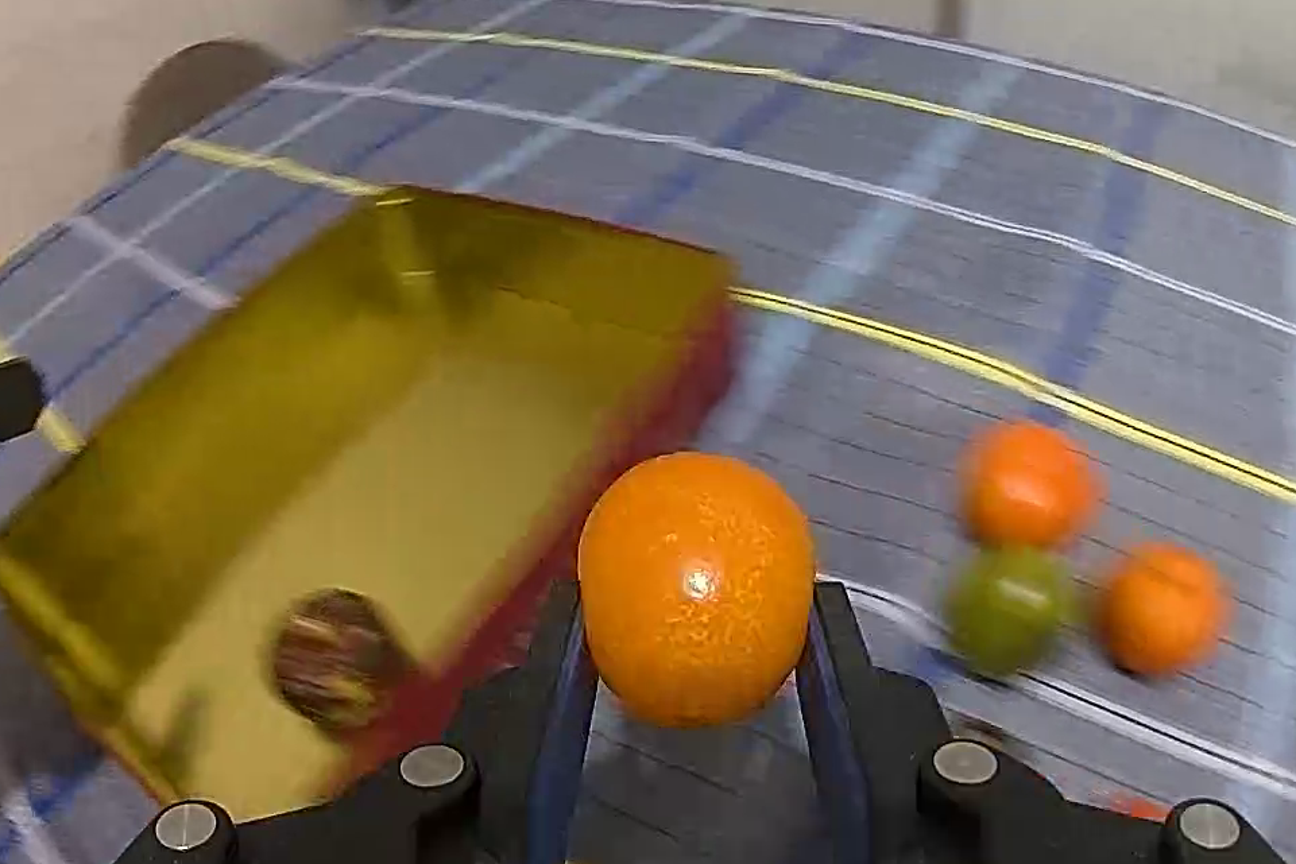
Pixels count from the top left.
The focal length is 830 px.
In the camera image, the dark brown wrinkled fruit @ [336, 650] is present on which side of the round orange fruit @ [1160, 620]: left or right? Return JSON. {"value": "left"}
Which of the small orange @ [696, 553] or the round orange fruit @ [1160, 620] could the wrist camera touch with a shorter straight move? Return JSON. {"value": "the small orange"}
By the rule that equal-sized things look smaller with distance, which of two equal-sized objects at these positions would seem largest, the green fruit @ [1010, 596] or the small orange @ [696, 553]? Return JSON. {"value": "the small orange"}
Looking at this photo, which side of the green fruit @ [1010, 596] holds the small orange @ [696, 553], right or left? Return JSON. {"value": "left"}
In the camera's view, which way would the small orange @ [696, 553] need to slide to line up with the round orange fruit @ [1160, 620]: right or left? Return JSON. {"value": "right"}
